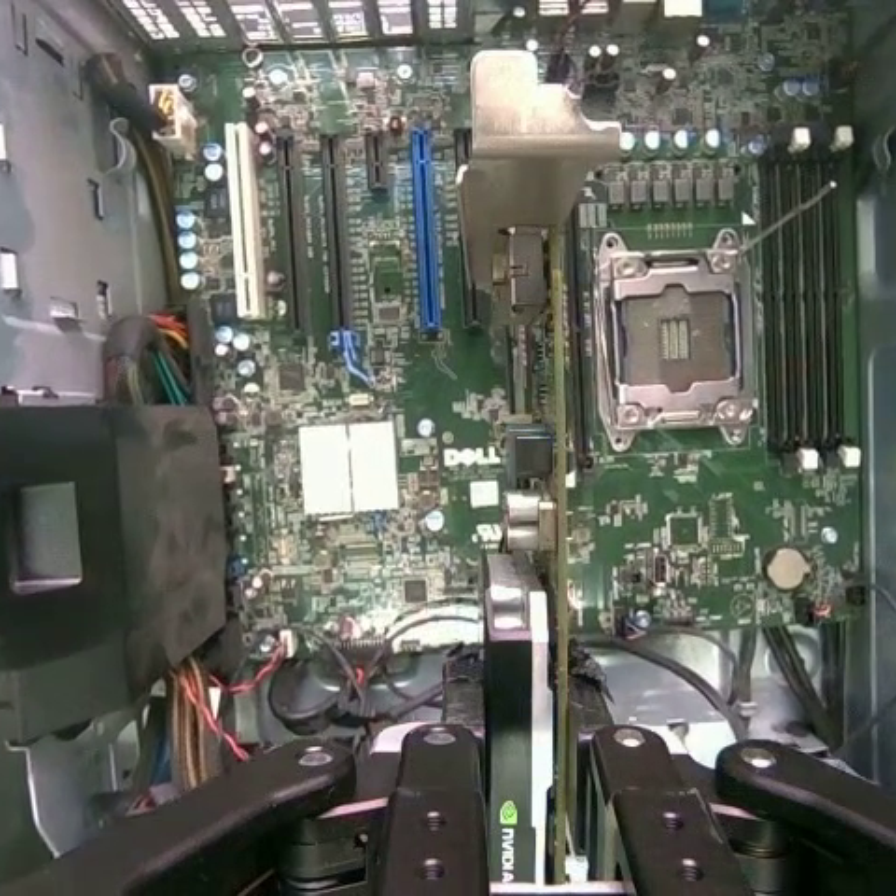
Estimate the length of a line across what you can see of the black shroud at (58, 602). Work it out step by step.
Physical size ≈ 9.7 cm
Edges: (58, 407), (58, 730)
Apparent size = 730 − 407 = 323 px
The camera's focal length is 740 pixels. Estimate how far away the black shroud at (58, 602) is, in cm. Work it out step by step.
Depth = focal length × physical size ÷ apparent size = 740 × 9.7 ÷ 323 = 22.2 cm
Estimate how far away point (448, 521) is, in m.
0.354
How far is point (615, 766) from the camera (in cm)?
10.0
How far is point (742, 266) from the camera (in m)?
0.350
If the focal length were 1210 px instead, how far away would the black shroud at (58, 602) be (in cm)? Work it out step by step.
Depth = focal length × physical size ÷ apparent size = 1210 × 9.7 ÷ 323 = 36.3 cm
